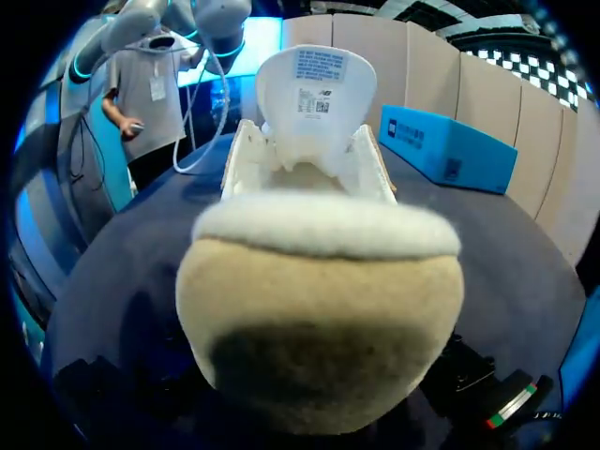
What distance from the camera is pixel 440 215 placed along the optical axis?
246mm

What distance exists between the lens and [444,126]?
279 millimetres

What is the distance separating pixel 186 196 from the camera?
0.918 ft

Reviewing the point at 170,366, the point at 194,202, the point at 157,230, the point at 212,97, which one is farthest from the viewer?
the point at 212,97

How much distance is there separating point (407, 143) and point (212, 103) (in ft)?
6.621

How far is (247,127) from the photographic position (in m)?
0.101

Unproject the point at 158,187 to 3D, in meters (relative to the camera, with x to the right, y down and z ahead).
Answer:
(-0.334, -0.094, 0.323)

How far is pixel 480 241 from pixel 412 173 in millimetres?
226

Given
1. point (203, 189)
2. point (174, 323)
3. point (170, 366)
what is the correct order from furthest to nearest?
1. point (203, 189)
2. point (174, 323)
3. point (170, 366)

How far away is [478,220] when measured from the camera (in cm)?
24.0

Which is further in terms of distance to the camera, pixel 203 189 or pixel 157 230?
pixel 203 189

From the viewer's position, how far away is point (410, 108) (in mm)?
1388

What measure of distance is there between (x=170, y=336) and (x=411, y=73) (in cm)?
205.5

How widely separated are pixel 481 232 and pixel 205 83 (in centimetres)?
218.7

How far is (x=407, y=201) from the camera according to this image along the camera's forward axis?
275 millimetres

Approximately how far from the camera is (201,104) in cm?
143.9

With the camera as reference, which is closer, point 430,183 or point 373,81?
point 373,81

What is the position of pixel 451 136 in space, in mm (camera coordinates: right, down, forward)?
(263, -180, 278)

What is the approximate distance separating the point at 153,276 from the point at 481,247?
1.260 feet

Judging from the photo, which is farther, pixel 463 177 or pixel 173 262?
pixel 463 177

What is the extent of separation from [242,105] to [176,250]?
2.048m

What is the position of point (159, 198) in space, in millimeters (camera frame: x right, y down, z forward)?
(-284, -60, 281)

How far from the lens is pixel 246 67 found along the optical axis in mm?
1215
